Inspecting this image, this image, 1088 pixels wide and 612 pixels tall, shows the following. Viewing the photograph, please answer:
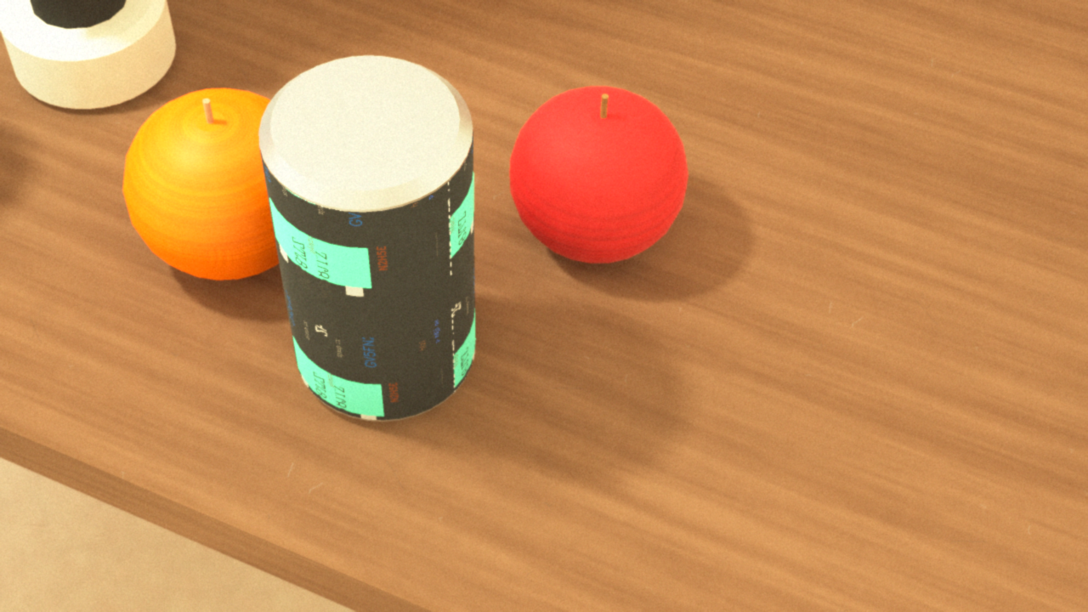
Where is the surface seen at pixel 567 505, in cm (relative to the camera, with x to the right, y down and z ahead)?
(0.8, 6.9, 52.5)

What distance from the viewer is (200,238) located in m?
0.54

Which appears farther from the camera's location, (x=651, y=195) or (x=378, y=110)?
(x=651, y=195)

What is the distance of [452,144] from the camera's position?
46.0 cm

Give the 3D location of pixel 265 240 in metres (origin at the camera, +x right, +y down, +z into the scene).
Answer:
(-0.101, -0.023, 0.546)

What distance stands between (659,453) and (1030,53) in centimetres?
27.5

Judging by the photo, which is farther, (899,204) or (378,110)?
(899,204)

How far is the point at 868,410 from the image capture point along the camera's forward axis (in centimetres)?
55.3

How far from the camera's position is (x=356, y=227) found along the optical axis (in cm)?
45.5

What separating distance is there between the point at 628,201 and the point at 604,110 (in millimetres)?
34

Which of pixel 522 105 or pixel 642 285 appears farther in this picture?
pixel 522 105

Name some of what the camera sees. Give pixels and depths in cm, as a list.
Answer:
- can (374, 233): 45.7 cm

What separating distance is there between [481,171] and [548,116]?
0.07 m

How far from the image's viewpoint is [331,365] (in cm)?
51.8

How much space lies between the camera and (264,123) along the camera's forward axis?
46.6 centimetres

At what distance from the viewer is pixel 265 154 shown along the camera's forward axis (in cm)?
46.0

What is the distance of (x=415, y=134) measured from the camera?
46.2 centimetres

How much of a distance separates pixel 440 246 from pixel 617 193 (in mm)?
93
